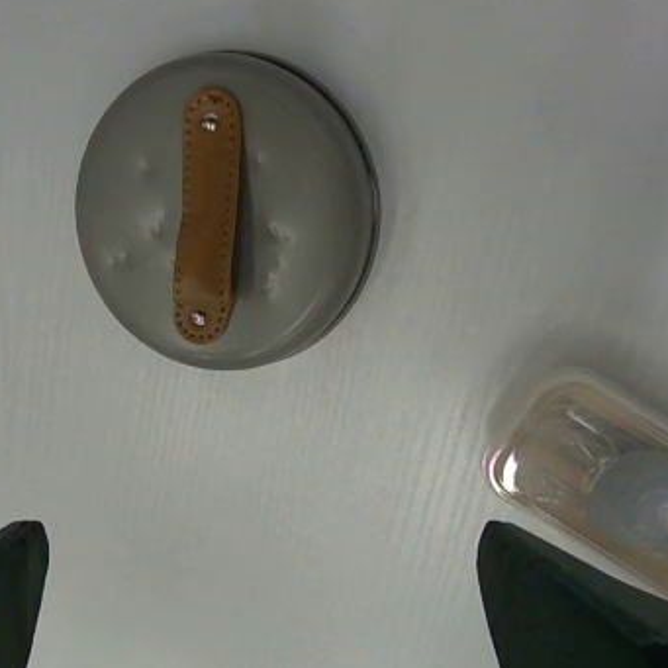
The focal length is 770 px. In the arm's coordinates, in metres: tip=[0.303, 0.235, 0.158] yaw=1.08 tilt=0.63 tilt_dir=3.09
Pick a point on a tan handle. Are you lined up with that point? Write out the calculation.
Tan handle: pixel (210, 116)
Spot straight below the gripper: (382, 375)
Gap right in the image ~ -0.053 m
Gap up in the image ~ 0.087 m
Image right, in the arm's axes = (cos(yaw), sin(yaw)) = (cos(1.08), sin(1.08)) = (0.471, 0.882)
Image up, in the arm's axes = (-sin(yaw), cos(yaw)) = (-0.882, 0.471)
Move = gap right * image right + gap up * image up = -0.053 * (0.471, 0.882) + 0.087 * (-0.882, 0.471) = (-0.102, -0.006) m
New position = tip + move = (0.303, 0.235) + (-0.102, -0.006) = (0.201, 0.229) m
Length of the move = sqrt((-0.102)**2 + (-0.006)**2) = 0.102 m
Lined up (within 0.02 m)? 0.102 >= 0.02, so no
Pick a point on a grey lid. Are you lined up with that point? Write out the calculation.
Grey lid: pixel (310, 192)
Spot straight below the gripper: (382, 375)
Gap right in the image ~ -0.021 m
Gap up in the image ~ 0.063 m
Image right, in the arm's axes = (cos(yaw), sin(yaw)) = (cos(1.08), sin(1.08)) = (0.471, 0.882)
Image up, in the arm's axes = (-sin(yaw), cos(yaw)) = (-0.882, 0.471)
Move = gap right * image right + gap up * image up = -0.021 * (0.471, 0.882) + 0.063 * (-0.882, 0.471) = (-0.065, 0.011) m
New position = tip + move = (0.303, 0.235) + (-0.065, 0.011) = (0.238, 0.246) m
Length of the move = sqrt((-0.065)**2 + 0.011**2) = 0.066 m
Lined up (within 0.02 m)? 0.066 >= 0.02, so no
